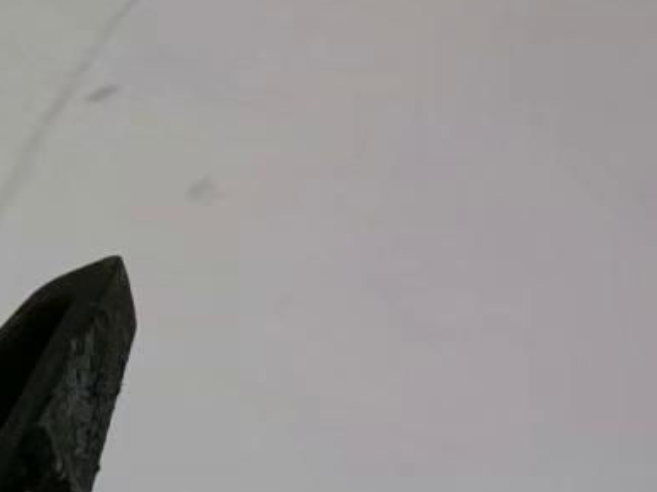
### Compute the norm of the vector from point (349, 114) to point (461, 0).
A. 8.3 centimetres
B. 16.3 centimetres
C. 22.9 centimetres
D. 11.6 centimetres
A

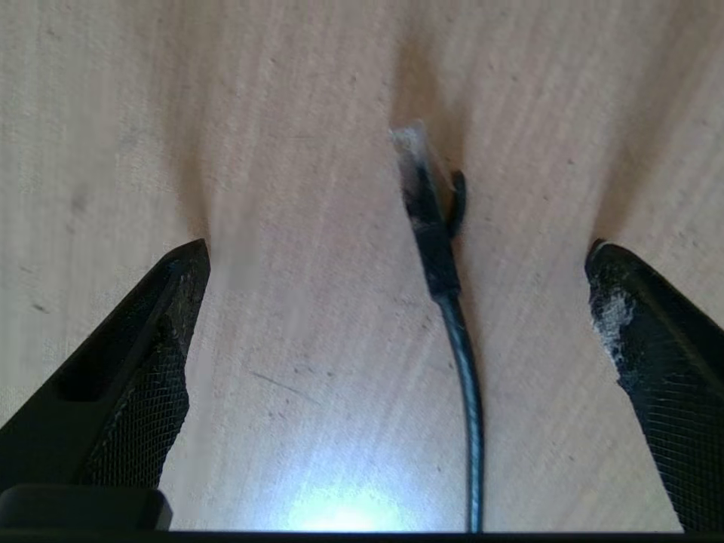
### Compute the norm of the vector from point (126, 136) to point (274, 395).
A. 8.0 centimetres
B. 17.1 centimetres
A

